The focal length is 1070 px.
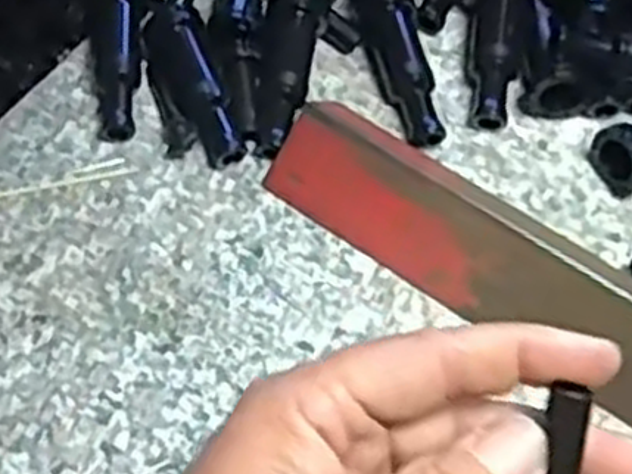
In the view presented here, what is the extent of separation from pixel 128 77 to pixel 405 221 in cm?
11.9

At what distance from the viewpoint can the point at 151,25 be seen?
424 mm

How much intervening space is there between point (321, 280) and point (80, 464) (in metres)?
0.104

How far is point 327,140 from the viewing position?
0.388 m

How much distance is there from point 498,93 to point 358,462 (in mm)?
206

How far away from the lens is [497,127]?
0.421m

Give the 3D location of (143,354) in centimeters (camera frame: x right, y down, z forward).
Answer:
(-5.8, 3.9, 35.7)

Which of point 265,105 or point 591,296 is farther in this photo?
point 265,105

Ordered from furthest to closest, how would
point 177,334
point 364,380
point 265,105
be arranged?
point 265,105 → point 177,334 → point 364,380

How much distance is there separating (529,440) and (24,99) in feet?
0.790

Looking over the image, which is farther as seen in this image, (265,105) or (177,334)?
(265,105)

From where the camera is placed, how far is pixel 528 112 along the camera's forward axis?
1.407 ft

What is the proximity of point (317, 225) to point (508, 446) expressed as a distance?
15.1 centimetres

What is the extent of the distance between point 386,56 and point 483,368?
0.633ft

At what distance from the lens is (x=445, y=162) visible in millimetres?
415

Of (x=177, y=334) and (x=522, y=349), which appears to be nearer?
(x=522, y=349)

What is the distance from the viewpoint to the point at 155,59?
42.1cm

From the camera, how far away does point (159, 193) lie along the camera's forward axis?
392mm

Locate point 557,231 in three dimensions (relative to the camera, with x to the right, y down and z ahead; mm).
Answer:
(86, -3, 403)

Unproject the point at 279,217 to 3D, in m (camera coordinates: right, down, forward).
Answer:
(-0.014, -0.007, 0.392)

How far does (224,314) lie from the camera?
369 mm

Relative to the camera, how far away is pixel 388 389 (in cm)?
25.8

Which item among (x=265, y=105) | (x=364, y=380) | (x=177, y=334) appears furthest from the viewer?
(x=265, y=105)
